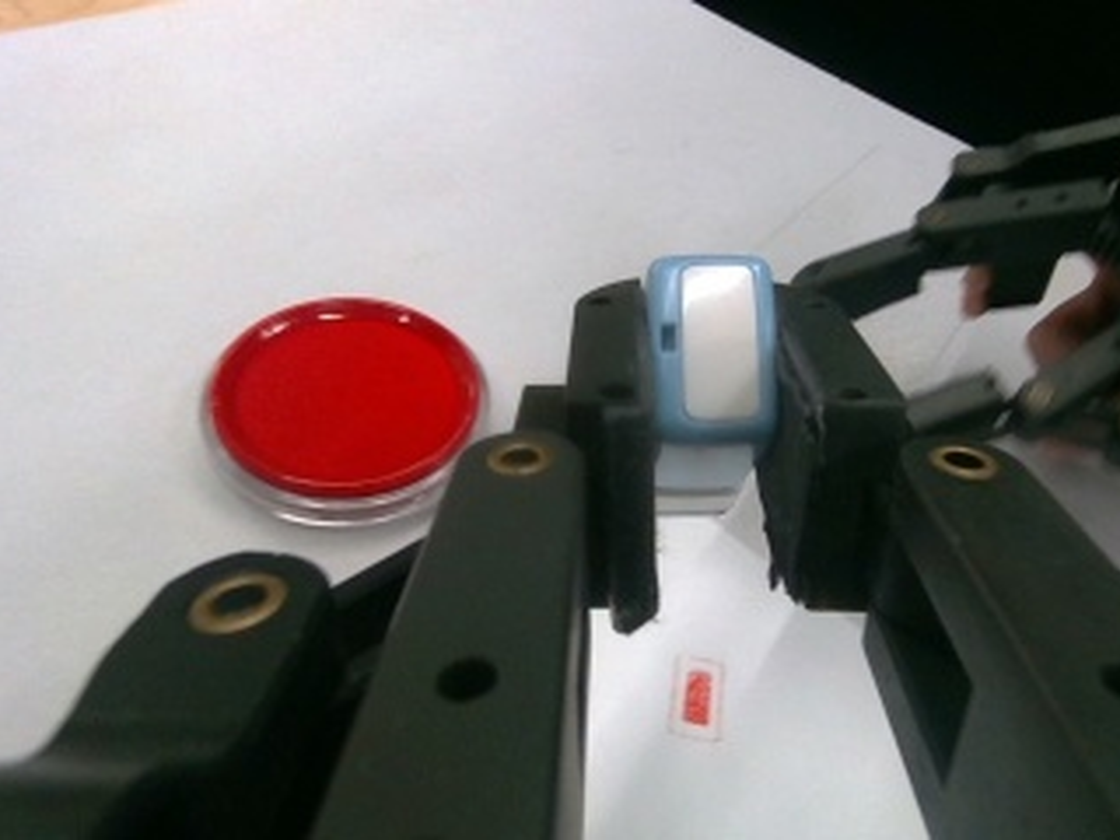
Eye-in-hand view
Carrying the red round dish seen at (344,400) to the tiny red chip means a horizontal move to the right in the frame.
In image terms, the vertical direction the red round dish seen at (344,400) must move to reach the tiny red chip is down.
